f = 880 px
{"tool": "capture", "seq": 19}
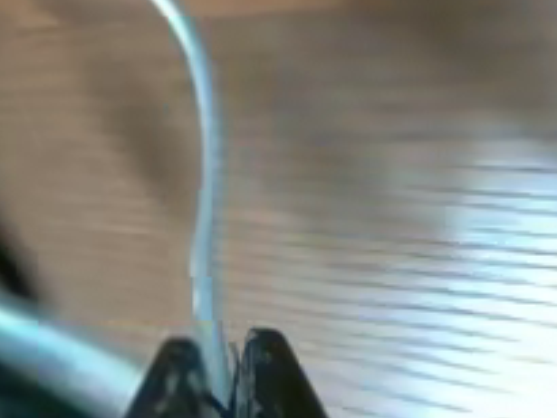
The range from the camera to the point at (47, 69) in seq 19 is 8.9 inches.
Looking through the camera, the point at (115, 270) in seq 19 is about 9.1 inches away.
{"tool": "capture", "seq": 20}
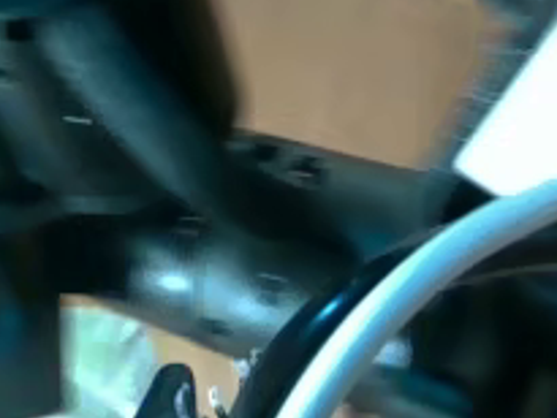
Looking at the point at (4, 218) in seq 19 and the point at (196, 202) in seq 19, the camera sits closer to the point at (196, 202) in seq 19.
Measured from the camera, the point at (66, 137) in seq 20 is 6.9 inches away.
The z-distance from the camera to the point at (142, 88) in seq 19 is 8.3 inches.
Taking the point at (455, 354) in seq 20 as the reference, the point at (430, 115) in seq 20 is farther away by 14.9 inches.
